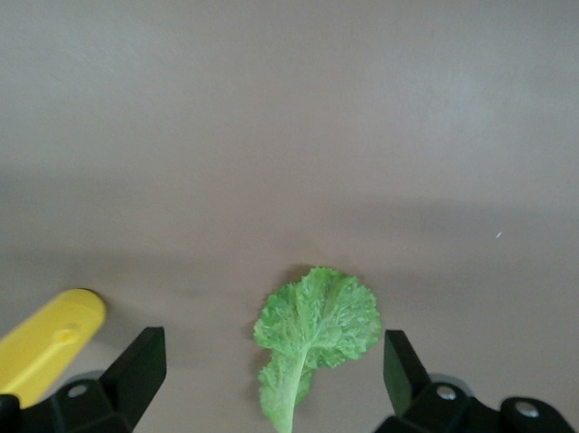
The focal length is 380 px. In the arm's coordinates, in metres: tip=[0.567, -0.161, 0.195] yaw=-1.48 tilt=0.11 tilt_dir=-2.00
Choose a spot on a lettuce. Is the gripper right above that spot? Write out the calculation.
Lettuce: at (318, 322)
Spot straight below the gripper: (268, 230)
Error right in the picture ≈ 0.044 m
Error up in the picture ≈ -0.087 m
Picture right, in the arm's axes = (cos(yaw), sin(yaw)) = (cos(-1.48), sin(-1.48)) = (0.091, -0.996)
Picture up, in the arm's axes = (-sin(yaw), cos(yaw)) = (0.996, 0.091)
Move = error right · picture right + error up · picture up = 0.044 · (0.091, -0.996) + (-0.087) · (0.996, 0.091) = (-0.083, -0.052) m
Goal = tip + move = (0.567, -0.161) + (-0.083, -0.052) = (0.484, -0.213) m
Distance to move = √((-0.083)² + (-0.052)²) = 0.098 m
Lined up (within 0.02 m)? 0.098 ≥ 0.02, so no
